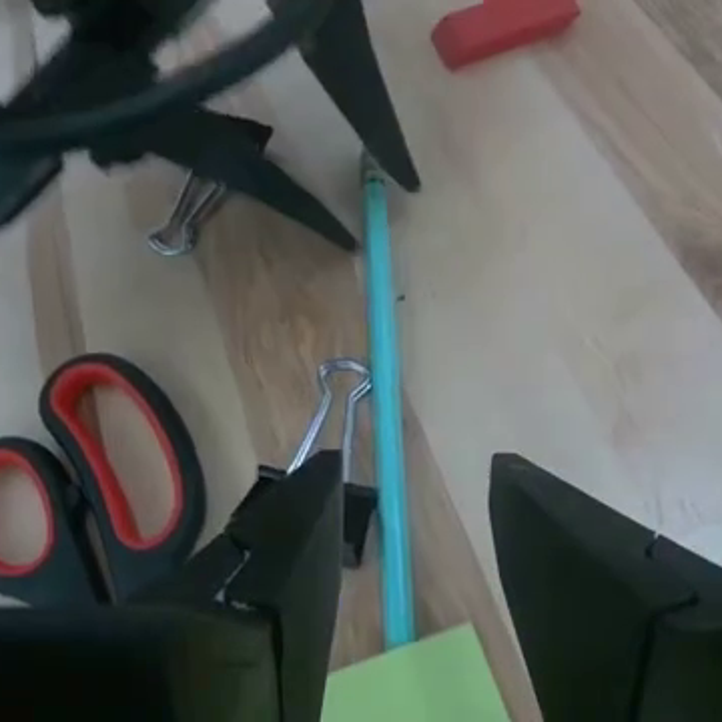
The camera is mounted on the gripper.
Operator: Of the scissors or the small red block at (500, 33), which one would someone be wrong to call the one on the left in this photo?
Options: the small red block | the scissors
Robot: the small red block
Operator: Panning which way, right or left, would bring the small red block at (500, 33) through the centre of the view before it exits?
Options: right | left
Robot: right
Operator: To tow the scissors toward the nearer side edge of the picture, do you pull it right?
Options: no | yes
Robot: no
